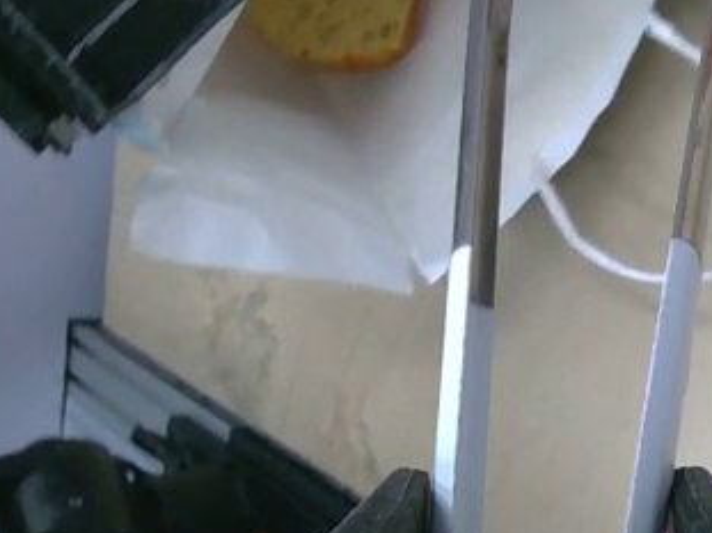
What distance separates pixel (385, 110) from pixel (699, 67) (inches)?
6.1 inches
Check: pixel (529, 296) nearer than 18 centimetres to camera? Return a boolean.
false
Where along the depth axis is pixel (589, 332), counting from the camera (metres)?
0.412 metres
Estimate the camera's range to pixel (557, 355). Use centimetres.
42.7 centimetres
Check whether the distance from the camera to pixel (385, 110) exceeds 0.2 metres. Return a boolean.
true
